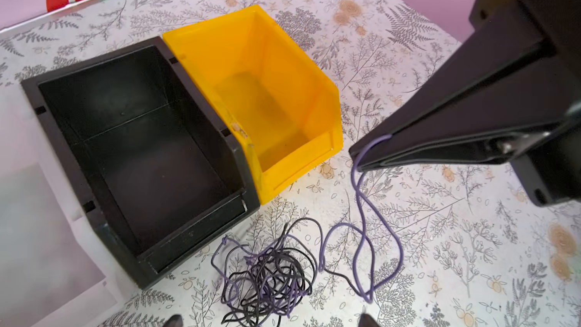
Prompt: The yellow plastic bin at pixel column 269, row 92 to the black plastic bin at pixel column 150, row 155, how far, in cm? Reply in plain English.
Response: As the crow flies, the yellow plastic bin at pixel column 269, row 92 to the black plastic bin at pixel column 150, row 155 is 16.1 cm.

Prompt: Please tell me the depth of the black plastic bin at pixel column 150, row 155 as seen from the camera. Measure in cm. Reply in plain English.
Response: From where the picture was taken, the black plastic bin at pixel column 150, row 155 is about 27.8 cm away.

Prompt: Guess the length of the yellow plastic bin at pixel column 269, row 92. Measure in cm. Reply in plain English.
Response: In real life, the yellow plastic bin at pixel column 269, row 92 is about 18.0 cm long.

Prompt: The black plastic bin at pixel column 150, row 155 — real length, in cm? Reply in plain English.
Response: A ruler laid along the black plastic bin at pixel column 150, row 155 would read about 18.0 cm.

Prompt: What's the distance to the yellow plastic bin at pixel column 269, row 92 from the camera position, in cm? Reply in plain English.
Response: The yellow plastic bin at pixel column 269, row 92 sits 33.9 cm from the camera.

